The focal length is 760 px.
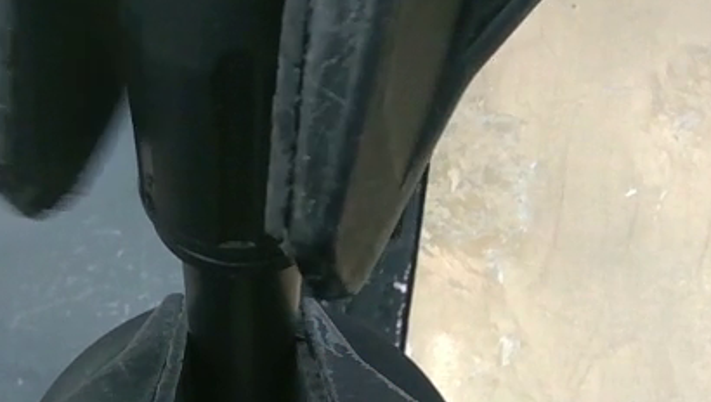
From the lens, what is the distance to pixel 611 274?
51.3 cm

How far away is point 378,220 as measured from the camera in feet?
0.234

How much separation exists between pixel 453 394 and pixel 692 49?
30.5cm

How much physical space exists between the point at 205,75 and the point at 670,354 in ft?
1.510

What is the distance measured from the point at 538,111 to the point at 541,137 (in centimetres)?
2.5

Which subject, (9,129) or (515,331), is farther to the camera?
(515,331)

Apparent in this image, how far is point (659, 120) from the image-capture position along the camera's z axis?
558 millimetres

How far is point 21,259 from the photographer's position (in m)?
0.706

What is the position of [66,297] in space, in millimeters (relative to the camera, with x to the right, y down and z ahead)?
(-263, 88, 661)

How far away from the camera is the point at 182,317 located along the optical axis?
123mm

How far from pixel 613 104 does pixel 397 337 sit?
23.2 cm

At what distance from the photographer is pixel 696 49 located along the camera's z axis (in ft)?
1.889

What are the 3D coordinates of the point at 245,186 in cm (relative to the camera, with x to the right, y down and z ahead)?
(-1.3, -0.2, 8.8)

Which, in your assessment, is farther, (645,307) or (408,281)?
(408,281)

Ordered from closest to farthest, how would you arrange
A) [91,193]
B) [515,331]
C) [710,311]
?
[710,311], [515,331], [91,193]

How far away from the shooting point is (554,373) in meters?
0.494

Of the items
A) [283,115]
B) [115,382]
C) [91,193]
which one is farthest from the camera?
[91,193]

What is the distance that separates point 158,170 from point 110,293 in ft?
1.961

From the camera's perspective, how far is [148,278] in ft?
2.097

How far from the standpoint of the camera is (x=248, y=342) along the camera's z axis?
0.354ft

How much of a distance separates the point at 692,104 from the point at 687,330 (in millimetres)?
166

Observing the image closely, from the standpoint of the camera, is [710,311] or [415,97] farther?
[710,311]

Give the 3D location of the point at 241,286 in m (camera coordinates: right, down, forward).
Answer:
(-0.015, 0.012, 0.101)
